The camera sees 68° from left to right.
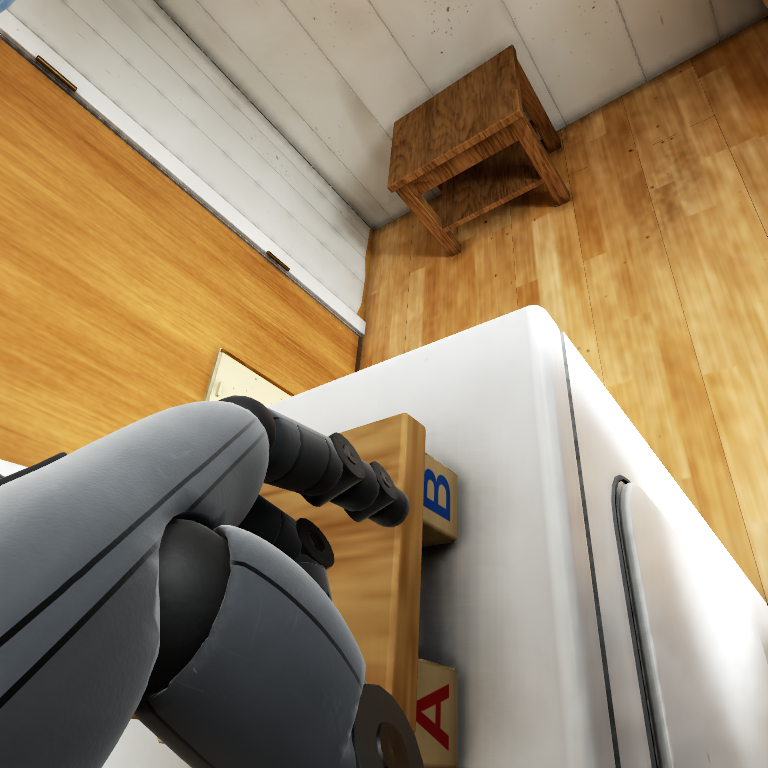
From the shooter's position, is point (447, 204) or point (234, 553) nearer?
point (234, 553)

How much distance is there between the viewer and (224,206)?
61.88 inches

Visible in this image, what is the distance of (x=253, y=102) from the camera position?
1.843m

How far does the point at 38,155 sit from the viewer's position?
118.1cm

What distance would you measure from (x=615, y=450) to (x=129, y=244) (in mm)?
1232

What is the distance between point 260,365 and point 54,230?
571mm

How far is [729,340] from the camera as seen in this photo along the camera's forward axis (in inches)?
46.00

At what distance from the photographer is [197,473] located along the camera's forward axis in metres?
0.095

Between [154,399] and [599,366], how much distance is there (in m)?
1.019

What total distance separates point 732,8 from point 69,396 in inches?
75.46

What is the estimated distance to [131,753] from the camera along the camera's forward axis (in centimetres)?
37.5

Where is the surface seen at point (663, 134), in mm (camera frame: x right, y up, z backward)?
(773, 690, -1556)

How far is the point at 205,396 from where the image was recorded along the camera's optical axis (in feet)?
4.414

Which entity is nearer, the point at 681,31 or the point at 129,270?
the point at 129,270

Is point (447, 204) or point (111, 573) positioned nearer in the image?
point (111, 573)

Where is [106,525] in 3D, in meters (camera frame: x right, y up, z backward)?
(-0.035, -0.018, -0.072)

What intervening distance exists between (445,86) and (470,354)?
1670mm

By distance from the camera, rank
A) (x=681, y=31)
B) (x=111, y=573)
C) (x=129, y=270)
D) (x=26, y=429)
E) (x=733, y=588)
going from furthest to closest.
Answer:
(x=681, y=31), (x=129, y=270), (x=26, y=429), (x=733, y=588), (x=111, y=573)

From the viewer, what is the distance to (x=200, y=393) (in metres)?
1.341

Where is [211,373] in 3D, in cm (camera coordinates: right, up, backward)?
(-42.4, 2.6, -138.4)

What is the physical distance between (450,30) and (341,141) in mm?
499

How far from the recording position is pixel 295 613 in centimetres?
8.5

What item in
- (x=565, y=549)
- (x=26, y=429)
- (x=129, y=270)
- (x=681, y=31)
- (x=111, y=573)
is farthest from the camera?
(x=681, y=31)
